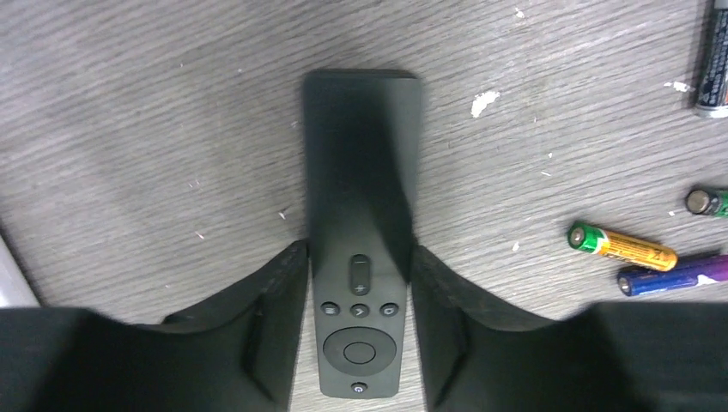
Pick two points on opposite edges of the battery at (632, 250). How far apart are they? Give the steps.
Real span ≈ 4.4 cm
Edges: (567, 232), (675, 263)
Span in the image = √((675 - 567)² + (263 - 232)²) = 112 px
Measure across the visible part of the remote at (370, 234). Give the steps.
Real span ≈ 3.8 cm
Edges: (308, 234), (413, 234)
Span in the image = 413 - 308 = 105 px
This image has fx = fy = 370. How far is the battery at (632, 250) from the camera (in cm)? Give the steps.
Distance from the camera = focal length × real span / span in the image = 370 × 4.4 / 112 = 14.5 cm
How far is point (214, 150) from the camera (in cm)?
13.0
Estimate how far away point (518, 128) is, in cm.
12.7
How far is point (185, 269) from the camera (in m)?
0.156
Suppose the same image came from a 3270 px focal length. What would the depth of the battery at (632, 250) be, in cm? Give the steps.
Distance from the camera = focal length × real span / span in the image = 3270 × 4.4 / 112 = 128.5 cm
